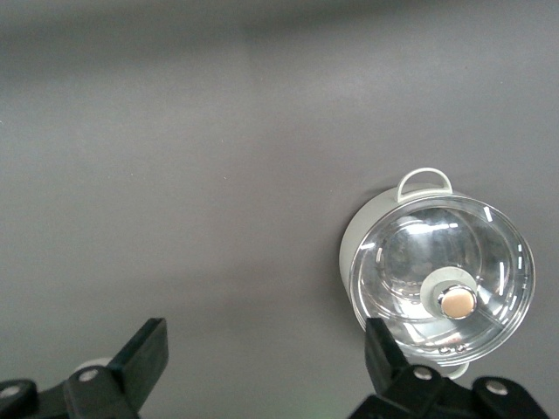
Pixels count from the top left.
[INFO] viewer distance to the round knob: 39cm
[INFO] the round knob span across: 4cm
